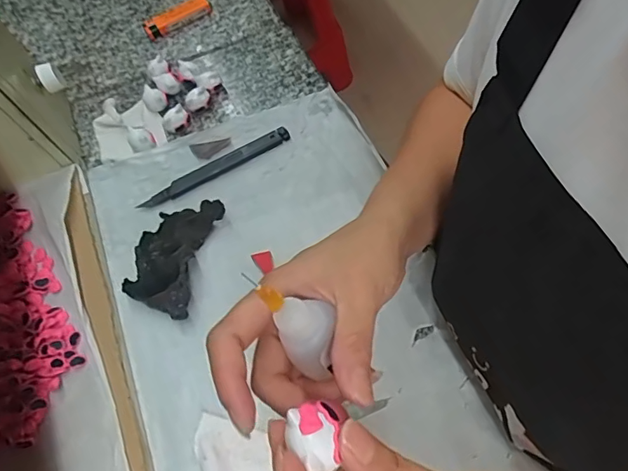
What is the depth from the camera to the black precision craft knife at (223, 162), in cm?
45.2
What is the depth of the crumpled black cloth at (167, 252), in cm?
40.2
